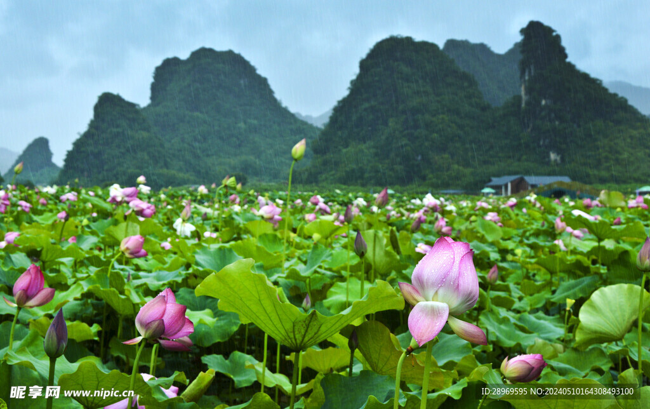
In reality, the pink lotus flower at 443,293 is 20 cm wide.
The distance between the lens and the green lotus leaf at 287,315 is 106 cm.
The camera depth at the pink lotus flower at 443,293 is 104 cm.
